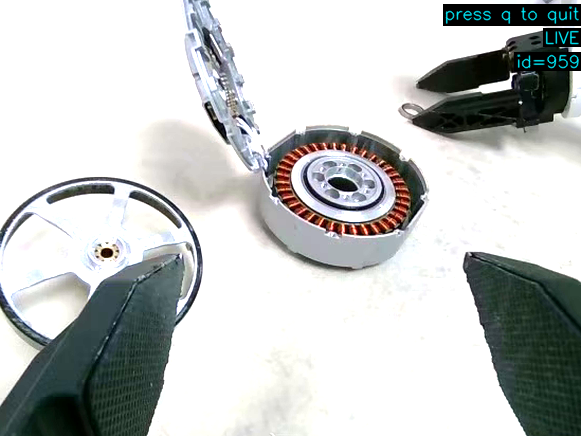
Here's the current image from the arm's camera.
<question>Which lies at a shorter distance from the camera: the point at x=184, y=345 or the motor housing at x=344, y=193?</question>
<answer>The point at x=184, y=345, I think.</answer>
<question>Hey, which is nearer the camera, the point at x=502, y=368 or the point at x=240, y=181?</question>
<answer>The point at x=502, y=368 sits closer.</answer>
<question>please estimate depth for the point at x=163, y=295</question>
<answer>The point at x=163, y=295 sits about 3.5 inches away.</answer>
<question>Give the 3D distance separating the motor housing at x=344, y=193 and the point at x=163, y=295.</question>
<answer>Somewhere around 5.6 inches.</answer>
